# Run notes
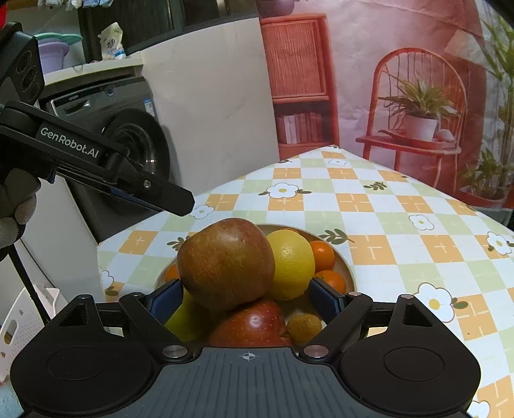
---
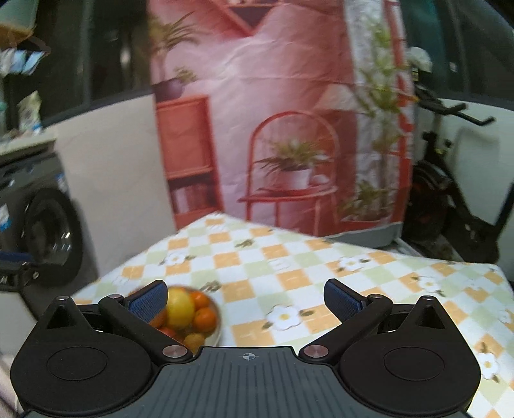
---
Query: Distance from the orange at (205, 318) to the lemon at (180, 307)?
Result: ~43 mm
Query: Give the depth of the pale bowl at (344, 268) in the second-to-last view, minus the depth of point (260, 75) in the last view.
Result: -583 mm
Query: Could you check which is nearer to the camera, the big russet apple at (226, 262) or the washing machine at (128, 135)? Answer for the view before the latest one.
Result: the big russet apple
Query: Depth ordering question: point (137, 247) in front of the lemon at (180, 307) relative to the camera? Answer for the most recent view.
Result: no
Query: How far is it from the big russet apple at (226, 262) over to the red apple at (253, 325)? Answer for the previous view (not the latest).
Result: ~47 mm
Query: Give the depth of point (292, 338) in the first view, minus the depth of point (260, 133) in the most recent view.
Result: -725 mm
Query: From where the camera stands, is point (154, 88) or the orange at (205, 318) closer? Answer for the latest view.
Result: the orange at (205, 318)
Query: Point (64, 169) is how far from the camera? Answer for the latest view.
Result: ~1033 mm
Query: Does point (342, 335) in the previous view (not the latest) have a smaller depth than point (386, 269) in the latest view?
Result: yes
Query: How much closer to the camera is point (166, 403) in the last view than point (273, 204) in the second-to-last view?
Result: 339 mm
